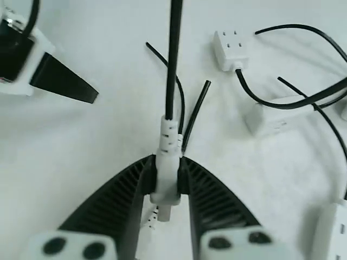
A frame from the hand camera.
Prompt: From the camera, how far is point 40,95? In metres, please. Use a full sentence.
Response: Point 40,95 sits 0.252 metres from the camera.

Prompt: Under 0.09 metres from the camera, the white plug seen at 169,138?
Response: No.

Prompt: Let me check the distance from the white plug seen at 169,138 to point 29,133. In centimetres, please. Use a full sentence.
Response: The 3D distance between the white plug seen at 169,138 and point 29,133 comes to 17.9 centimetres.

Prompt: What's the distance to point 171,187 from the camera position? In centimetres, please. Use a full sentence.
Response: The distance from the camera to point 171,187 is 12.6 centimetres.

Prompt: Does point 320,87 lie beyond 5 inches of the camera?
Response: Yes.

